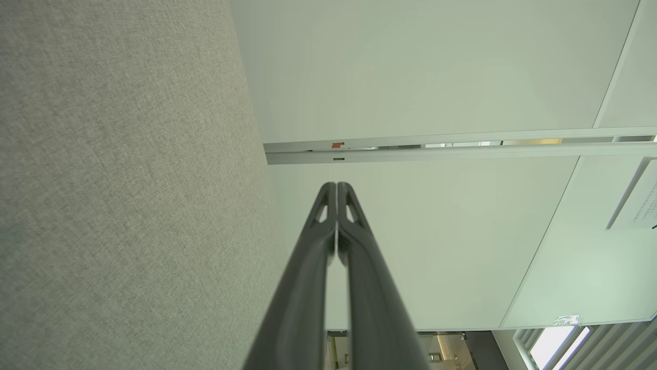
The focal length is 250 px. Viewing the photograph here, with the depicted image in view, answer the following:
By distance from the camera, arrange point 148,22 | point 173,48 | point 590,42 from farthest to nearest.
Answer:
point 590,42, point 173,48, point 148,22

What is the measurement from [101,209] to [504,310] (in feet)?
5.42

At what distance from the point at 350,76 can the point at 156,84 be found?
1.788ft

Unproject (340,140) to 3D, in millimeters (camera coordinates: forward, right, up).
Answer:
(755, 36, 107)

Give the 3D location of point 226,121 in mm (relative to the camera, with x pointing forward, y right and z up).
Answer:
(296, -122, 65)

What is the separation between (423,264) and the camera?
1050mm

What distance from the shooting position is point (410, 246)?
994 millimetres

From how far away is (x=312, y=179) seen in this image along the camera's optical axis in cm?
82.6

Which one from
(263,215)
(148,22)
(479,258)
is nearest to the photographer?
(148,22)

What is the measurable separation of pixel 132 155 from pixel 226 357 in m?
0.24

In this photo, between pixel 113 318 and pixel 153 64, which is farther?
pixel 153 64

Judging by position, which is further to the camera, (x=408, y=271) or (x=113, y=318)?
(x=408, y=271)

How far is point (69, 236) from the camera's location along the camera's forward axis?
12.6 centimetres

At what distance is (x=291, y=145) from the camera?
0.77 m

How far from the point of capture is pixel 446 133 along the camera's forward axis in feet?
2.44

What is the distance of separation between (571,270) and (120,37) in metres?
1.63

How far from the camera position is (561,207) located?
902 millimetres

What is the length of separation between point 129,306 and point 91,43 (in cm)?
16.7

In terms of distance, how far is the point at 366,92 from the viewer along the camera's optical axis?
0.68 m

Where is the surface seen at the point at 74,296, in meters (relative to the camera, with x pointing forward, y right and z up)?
(0.128, -0.139, -0.066)

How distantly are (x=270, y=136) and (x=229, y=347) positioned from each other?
0.57m

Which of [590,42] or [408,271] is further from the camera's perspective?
[408,271]

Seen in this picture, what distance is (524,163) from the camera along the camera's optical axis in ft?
2.64
